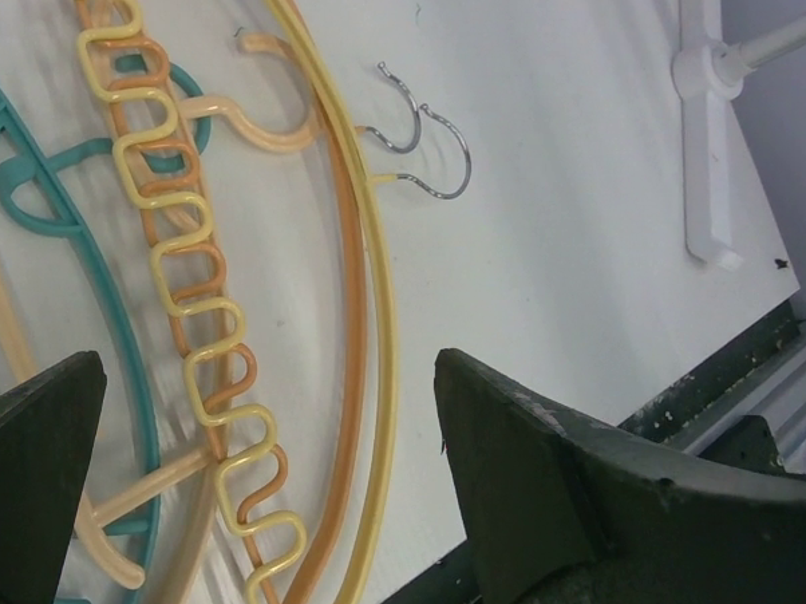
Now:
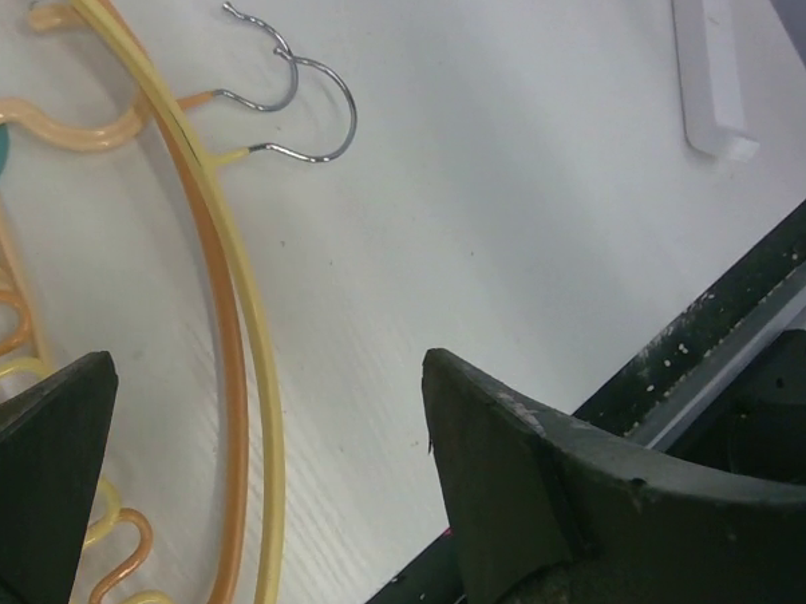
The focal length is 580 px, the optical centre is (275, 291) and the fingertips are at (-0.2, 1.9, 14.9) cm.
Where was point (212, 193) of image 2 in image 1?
[368, 200]
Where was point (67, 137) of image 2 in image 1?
[257, 136]
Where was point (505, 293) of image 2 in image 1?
[548, 335]
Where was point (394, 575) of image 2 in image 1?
[439, 558]
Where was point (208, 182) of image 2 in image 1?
[367, 191]
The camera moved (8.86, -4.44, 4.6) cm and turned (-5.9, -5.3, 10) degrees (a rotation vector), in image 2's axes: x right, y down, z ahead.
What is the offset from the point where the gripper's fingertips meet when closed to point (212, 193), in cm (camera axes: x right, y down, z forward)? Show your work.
Same point in image 1: (368, 200)
Lens distortion: small
Corrected for the turn = (368, 200) rotated by (5.9, 5.3, -10) degrees = (403, 115)
Parallax in x = 403 − 212 = 191 px
Pixels from centre = 403 − 275 = 128 px
Depth = (focal length × move right − pixels from centre × move ahead) / parallax = (580 × 8.86 − 128 × 4.6) / 191 = (5138.8 − 588.8) / 191 = 4550 / 191 = 23.8 cm
Right of the camera = (x − centre x) × depth / focal length = (212 − 275) × 23.8 / 580 = -2.6 cm
Down from the camera = (y − centre y) × depth / focal length = (193 − 291) × 23.8 / 580 = -4.0 cm
From the fingertips = (right, down, depth) − fingertips = (-2.6, -4.0, 23.8) − (-0.2, 1.9, 14.9) = (-2.4, -5.9, 8.9) cm
Between the fingers? no
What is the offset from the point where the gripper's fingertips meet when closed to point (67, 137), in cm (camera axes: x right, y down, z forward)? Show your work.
Same point in image 1: (257, 136)
Lens distortion: small
Corrected for the turn = (257, 136) rotated by (5.9, 5.3, -10) degrees = (278, 71)
Parallax in x = 278 − 67 = 211 px
Pixels from centre = 278 − 275 = 3 px
Depth = (focal length × move right − pixels from centre × move ahead) / parallax = (580 × 8.86 − 3 × 4.6) / 211 = (5138.8 − 13.8) / 211 = 5125 / 211 = 24.3 cm
Right of the camera = (x − centre x) × depth / focal length = (67 − 275) × 24.3 / 580 = -8.7 cm
Down from the camera = (y − centre y) × depth / focal length = (137 − 291) × 24.3 / 580 = -6.5 cm
From the fingertips = (right, down, depth) − fingertips = (-8.7, -6.5, 24.3) − (-0.2, 1.9, 14.9) = (-8.5, -8.4, 9.4) cm
Between the fingers? no
